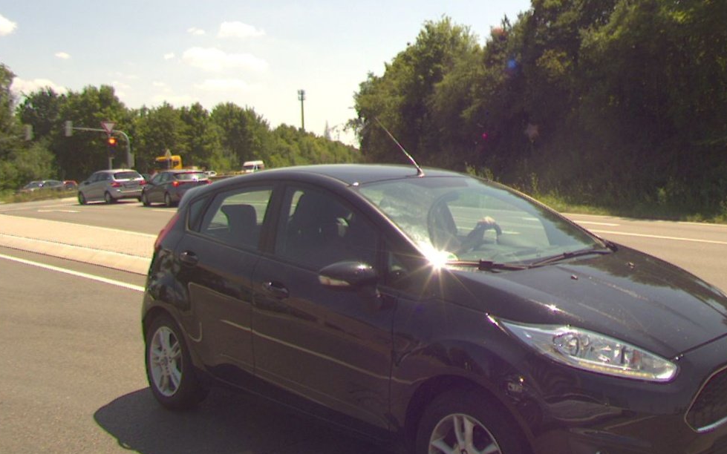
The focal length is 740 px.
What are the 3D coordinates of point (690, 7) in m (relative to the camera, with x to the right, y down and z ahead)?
(10.47, -6.79, 22.05)

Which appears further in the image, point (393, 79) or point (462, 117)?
point (393, 79)

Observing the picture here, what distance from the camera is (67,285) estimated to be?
10.7 metres

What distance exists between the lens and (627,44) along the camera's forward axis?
79.9ft

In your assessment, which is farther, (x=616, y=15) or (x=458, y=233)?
(x=616, y=15)

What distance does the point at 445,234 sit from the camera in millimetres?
4709

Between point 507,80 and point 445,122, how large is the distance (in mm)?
6515

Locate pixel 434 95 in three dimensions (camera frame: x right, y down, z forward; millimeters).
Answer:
(4624, -8047, 46104)

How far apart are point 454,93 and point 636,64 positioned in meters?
14.3

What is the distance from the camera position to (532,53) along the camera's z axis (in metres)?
32.3

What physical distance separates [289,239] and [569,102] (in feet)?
97.9

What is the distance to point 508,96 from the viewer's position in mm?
36653

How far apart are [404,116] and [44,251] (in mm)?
36478

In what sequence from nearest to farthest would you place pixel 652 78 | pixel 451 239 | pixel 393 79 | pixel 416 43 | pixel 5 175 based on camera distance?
1. pixel 451 239
2. pixel 652 78
3. pixel 416 43
4. pixel 393 79
5. pixel 5 175

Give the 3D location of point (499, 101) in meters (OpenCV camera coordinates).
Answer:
(6.86, -6.08, 36.04)

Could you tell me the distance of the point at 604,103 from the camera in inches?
1116

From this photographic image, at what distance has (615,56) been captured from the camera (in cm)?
2612

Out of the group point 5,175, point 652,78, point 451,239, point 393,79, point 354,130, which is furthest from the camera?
point 5,175

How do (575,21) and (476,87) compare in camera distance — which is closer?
(575,21)

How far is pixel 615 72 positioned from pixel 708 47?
3.70 meters

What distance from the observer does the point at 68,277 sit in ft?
38.1

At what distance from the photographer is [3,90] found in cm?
8514

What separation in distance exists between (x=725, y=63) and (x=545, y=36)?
8.40 metres
